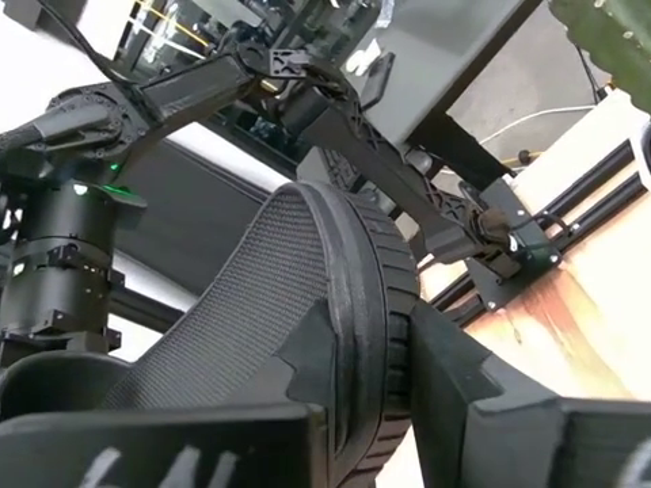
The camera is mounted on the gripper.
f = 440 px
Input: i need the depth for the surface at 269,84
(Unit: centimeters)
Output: ~44.7cm
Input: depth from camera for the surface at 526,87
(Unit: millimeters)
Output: ~2156mm
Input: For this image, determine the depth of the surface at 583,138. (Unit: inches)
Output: ~25.5in
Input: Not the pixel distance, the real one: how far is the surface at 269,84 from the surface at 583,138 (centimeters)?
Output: ~48.7cm
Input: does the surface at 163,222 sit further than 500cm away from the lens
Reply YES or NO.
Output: NO
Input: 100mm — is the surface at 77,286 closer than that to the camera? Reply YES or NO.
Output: NO
